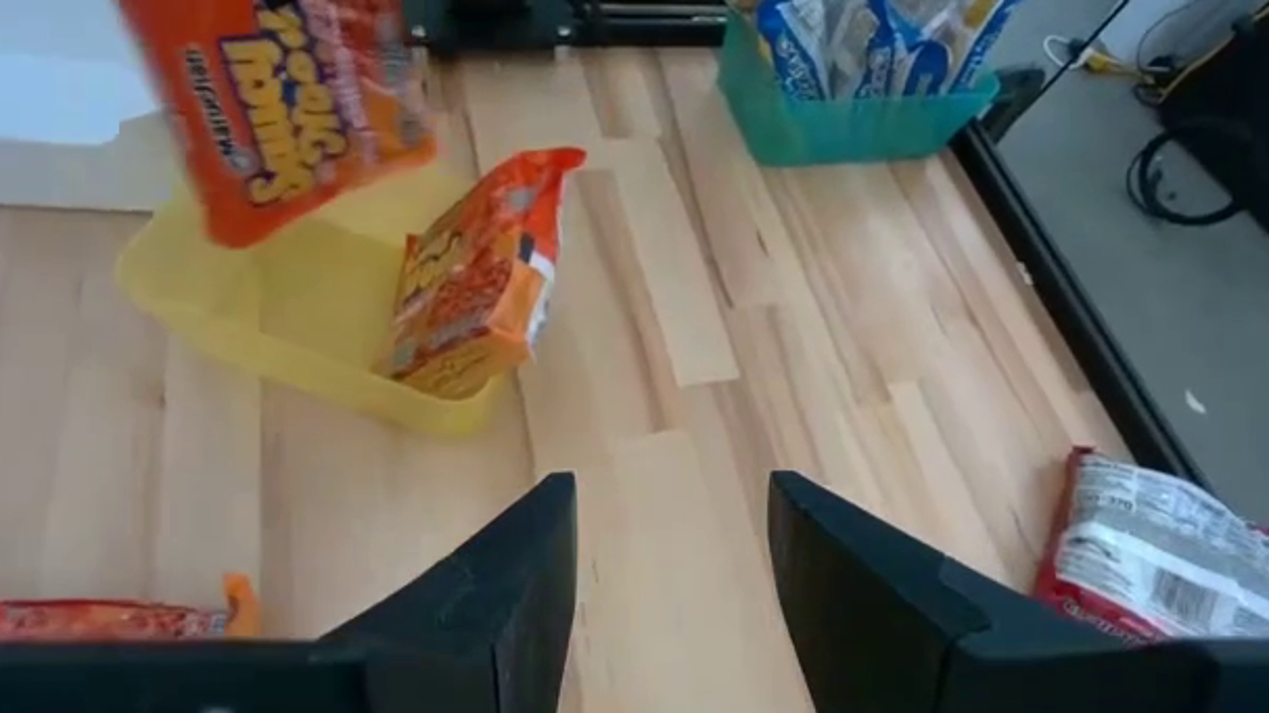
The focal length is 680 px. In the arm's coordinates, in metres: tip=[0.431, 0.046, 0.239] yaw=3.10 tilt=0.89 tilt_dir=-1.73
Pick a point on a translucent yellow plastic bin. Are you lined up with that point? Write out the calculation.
Translucent yellow plastic bin: pixel (279, 304)
Going straight down, the gripper lands at: (562, 678)
Error right in the image ≈ -0.173 m
Error up in the image ≈ 0.193 m
Image right, in the arm's axes = (cos(yaw), sin(yaw)) = (cos(3.10), sin(3.10)) = (-0.999, 0.042)
Image up, in the arm's axes = (-sin(yaw), cos(yaw)) = (-0.042, -0.999)
Move = error right * image right + error up * image up = -0.173 * (-0.999, 0.042) + 0.193 * (-0.042, -0.999) = (0.165, -0.200) m
Target = tip + move = (0.431, 0.046) + (0.165, -0.200) = (0.596, -0.154) m
Length of the move = sqrt(0.165^2 + (-0.200)^2) = 0.259 m
Lined up (within 0.02 m)? 0.259 >= 0.02, so no
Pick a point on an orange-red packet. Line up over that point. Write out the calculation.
Orange-red packet: pixel (479, 264)
Going straight down, the gripper lands at: (562, 678)
Error right in the image ≈ -0.053 m
Error up in the image ≈ 0.164 m
Image right, in the arm's axes = (cos(yaw), sin(yaw)) = (cos(3.10), sin(3.10)) = (-0.999, 0.042)
Image up, in the arm's axes = (-sin(yaw), cos(yaw)) = (-0.042, -0.999)
Move = error right * image right + error up * image up = -0.053 * (-0.999, 0.042) + 0.164 * (-0.042, -0.999) = (0.046, -0.166) m
Target = tip + move = (0.431, 0.046) + (0.046, -0.166) = (0.477, -0.120) m
Length of the move = sqrt(0.046^2 + (-0.166)^2) = 0.172 m
Lined up before the move (within 0.02 m)? 0.172 >= 0.02, so no
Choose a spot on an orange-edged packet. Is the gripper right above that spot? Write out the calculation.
Orange-edged packet: pixel (289, 80)
Going straight down, the gripper lands at: (562, 678)
Error right in the image ≈ -0.126 m
Error up in the image ≈ 0.188 m
Image right, in the arm's axes = (cos(yaw), sin(yaw)) = (cos(3.10), sin(3.10)) = (-0.999, 0.042)
Image up, in the arm's axes = (-sin(yaw), cos(yaw)) = (-0.042, -0.999)
Move = error right * image right + error up * image up = -0.126 * (-0.999, 0.042) + 0.188 * (-0.042, -0.999) = (0.118, -0.193) m
Target = tip + move = (0.431, 0.046) + (0.118, -0.193) = (0.549, -0.147) m
Length of the move = sqrt(0.118^2 + (-0.193)^2) = 0.226 m
Lined up (within 0.02 m)? 0.226 >= 0.02, so no
